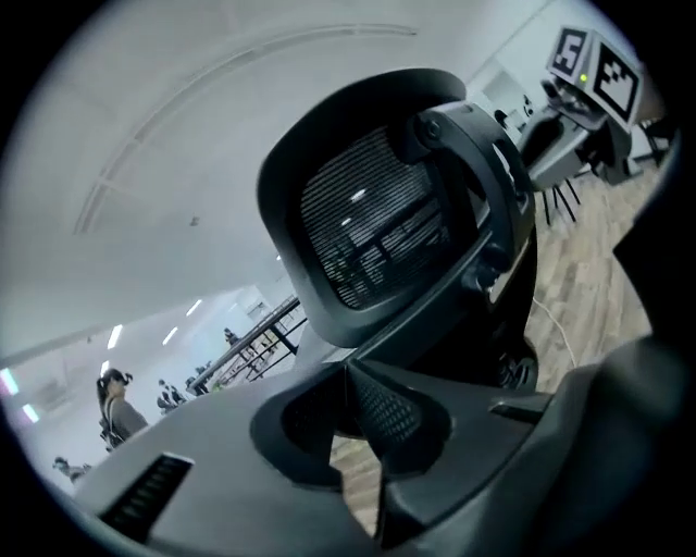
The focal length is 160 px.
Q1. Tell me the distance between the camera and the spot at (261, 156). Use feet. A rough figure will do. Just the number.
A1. 7

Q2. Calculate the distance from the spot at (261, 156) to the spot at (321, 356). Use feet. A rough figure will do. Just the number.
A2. 11

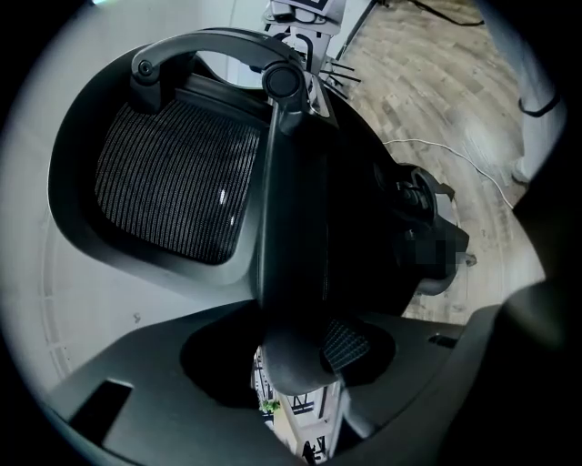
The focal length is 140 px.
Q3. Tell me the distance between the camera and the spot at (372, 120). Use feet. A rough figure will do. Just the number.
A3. 4

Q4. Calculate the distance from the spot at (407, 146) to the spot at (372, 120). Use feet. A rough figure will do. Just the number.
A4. 2

